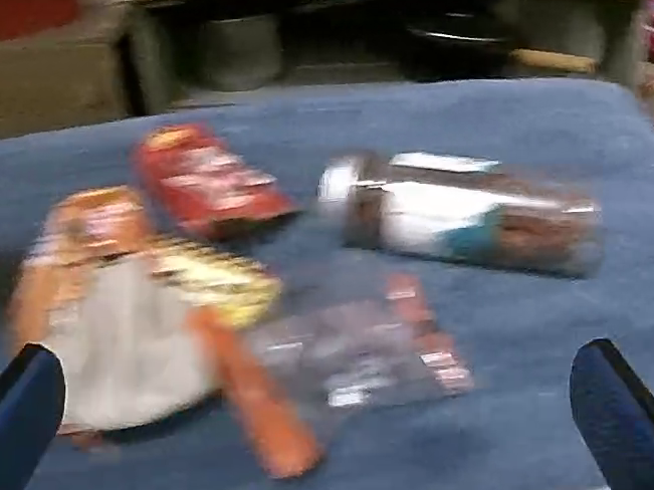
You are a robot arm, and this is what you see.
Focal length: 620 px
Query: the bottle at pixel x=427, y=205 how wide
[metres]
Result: 0.057 m
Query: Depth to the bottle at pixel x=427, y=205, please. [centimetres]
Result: 33.2 cm
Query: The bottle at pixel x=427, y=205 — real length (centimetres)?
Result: 15.8 cm
